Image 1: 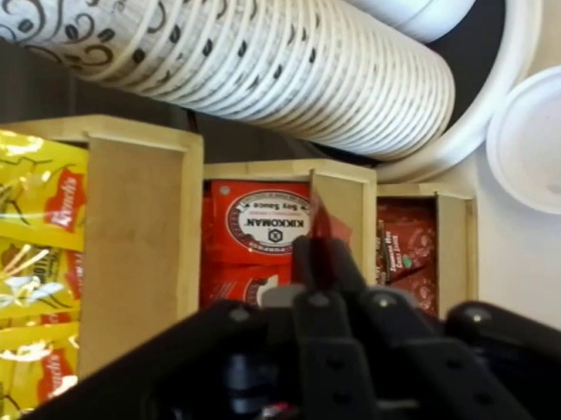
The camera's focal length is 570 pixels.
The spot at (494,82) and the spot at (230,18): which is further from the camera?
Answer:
The spot at (494,82).
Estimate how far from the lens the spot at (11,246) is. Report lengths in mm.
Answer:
207 mm.
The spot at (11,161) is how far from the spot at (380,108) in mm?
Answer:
237 mm.
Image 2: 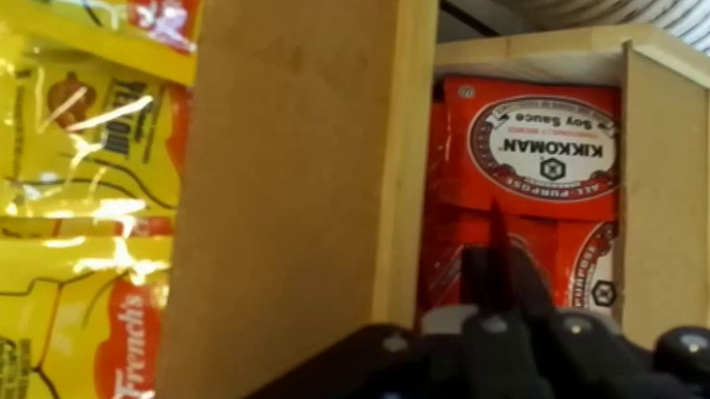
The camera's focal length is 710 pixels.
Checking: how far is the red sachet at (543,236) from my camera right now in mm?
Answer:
217 mm.
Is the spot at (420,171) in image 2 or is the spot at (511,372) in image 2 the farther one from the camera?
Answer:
The spot at (420,171) in image 2.
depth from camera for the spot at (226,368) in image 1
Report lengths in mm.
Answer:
114 mm.
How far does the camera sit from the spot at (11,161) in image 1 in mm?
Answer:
199 mm.
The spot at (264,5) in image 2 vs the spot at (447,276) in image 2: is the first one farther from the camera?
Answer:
No.
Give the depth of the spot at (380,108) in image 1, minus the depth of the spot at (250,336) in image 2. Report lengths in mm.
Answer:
243 mm.
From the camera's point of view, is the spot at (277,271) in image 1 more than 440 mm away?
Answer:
No.
